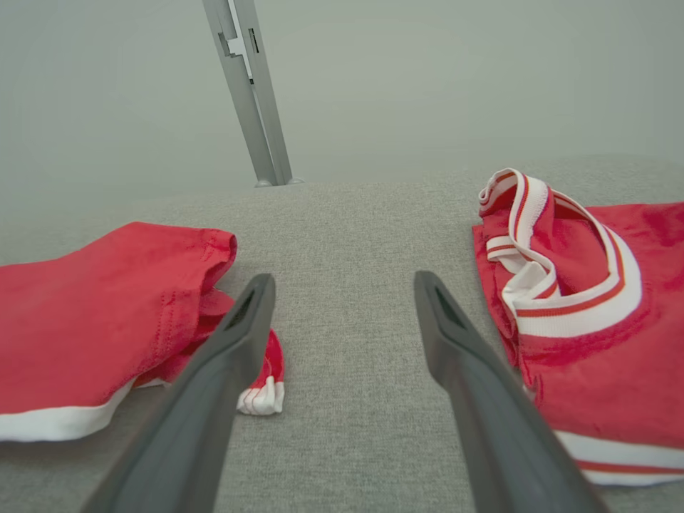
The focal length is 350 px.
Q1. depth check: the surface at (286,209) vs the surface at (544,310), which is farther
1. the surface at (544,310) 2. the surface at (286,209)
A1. 2

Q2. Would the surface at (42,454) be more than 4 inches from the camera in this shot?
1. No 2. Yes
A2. 2

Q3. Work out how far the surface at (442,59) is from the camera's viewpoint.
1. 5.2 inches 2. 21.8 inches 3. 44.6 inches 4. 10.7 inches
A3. 2

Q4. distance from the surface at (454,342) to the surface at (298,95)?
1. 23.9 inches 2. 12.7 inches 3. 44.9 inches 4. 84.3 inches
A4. 1

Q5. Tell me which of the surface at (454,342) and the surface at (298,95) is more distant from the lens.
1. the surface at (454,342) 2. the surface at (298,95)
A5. 2

